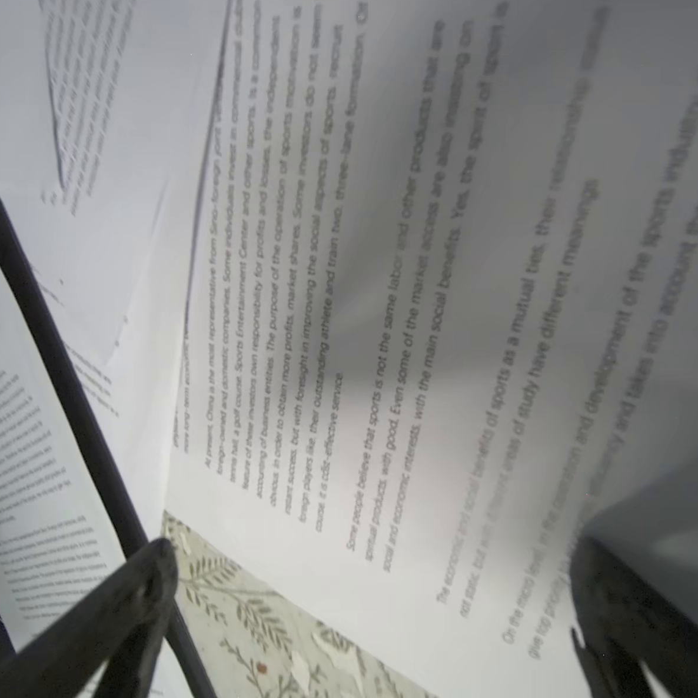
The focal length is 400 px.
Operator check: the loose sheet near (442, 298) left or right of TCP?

right

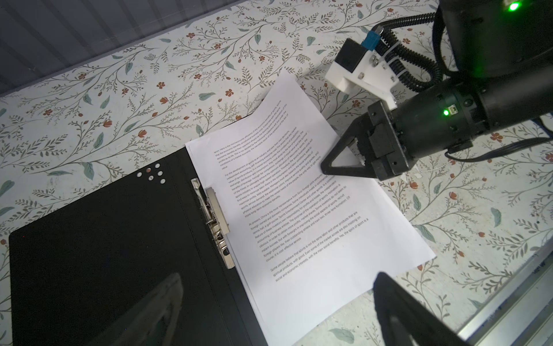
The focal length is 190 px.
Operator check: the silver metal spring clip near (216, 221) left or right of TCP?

left

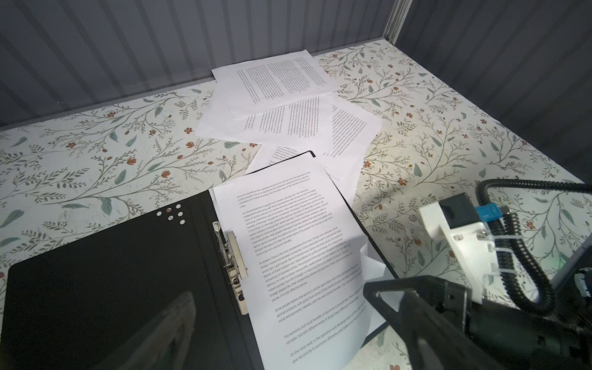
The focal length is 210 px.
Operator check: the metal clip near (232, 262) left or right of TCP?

left

